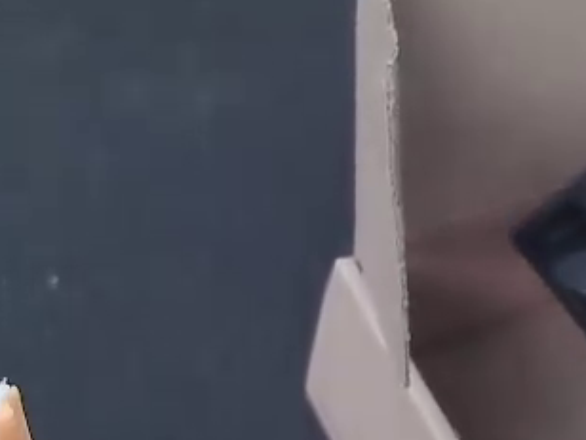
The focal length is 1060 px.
measured depth of the cardboard box @ (390, 435)	33.3 cm
farther item, the surface at (392, 366) vs the surface at (229, 174)	the surface at (229, 174)
sensor-to-surface at (343, 210) distance	46.5 cm
range the surface at (233, 433) to the cardboard box @ (390, 435)	8.0 cm
